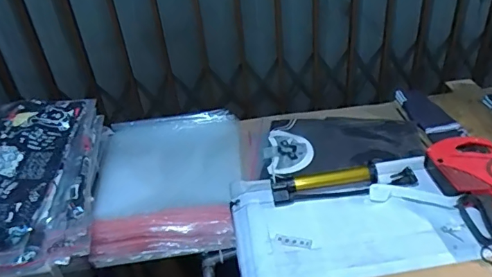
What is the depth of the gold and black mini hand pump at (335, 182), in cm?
81.9
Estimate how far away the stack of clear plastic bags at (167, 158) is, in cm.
107.1
